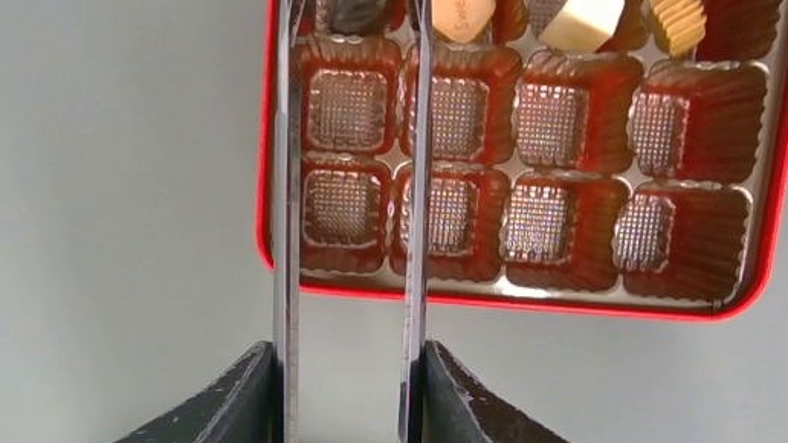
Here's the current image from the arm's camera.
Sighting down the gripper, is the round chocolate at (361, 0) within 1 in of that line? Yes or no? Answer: yes
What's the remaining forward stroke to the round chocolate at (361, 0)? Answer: Only counting the approach direction, the round chocolate at (361, 0) is forward of the fingertip plane by 15.7 cm.
